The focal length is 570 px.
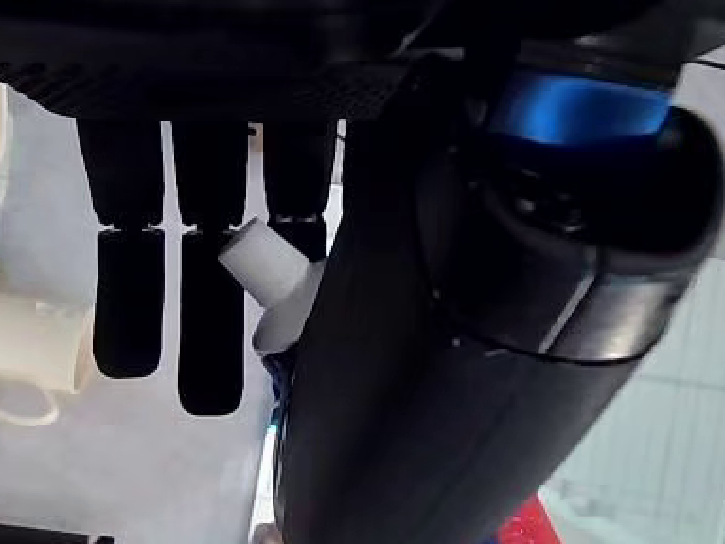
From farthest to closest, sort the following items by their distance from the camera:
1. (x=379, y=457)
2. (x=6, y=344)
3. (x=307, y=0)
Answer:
(x=6, y=344)
(x=379, y=457)
(x=307, y=0)

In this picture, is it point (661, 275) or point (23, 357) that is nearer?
point (661, 275)

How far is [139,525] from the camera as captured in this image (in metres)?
0.548

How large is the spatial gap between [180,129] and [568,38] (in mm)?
93

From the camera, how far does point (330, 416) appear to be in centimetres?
7.3

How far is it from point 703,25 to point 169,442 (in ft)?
1.916

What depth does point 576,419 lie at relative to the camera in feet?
0.211

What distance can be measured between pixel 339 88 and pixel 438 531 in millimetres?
60

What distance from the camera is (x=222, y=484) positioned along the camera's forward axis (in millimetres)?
566

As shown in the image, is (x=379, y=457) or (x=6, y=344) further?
(x=6, y=344)

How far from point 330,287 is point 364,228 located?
11mm

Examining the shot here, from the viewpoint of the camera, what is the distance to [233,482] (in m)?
0.568

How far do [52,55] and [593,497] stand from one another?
0.676 metres

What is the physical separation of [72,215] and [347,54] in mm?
570

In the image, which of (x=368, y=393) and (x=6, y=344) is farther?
(x=6, y=344)

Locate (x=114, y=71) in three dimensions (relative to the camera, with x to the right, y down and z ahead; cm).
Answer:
(-2.8, -2.3, 6.4)

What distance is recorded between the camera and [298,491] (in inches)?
3.23

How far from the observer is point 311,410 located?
77 millimetres

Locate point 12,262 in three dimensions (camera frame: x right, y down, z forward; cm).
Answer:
(-34.2, -1.0, 53.3)

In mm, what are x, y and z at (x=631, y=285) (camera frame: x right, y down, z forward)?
(24, 1, 53)

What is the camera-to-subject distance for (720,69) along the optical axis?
0.681 meters

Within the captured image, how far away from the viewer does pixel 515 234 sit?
5.1 centimetres

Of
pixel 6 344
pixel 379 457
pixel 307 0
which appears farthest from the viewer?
pixel 6 344
